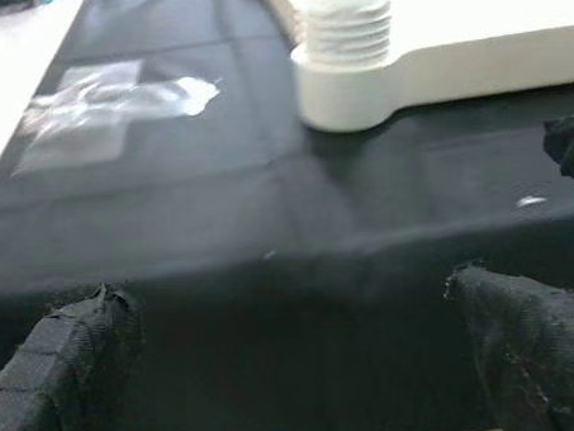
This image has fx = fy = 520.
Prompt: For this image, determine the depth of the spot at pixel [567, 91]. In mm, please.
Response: 289 mm

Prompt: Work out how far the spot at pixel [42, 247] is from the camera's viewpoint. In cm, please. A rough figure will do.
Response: 21 cm

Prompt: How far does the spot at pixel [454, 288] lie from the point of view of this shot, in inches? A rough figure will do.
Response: 4 in

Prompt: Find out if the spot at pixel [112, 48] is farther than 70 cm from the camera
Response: No

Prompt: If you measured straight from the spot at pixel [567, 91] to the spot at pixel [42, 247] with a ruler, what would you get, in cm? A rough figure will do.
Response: 28 cm

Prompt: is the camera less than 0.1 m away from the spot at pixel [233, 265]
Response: No

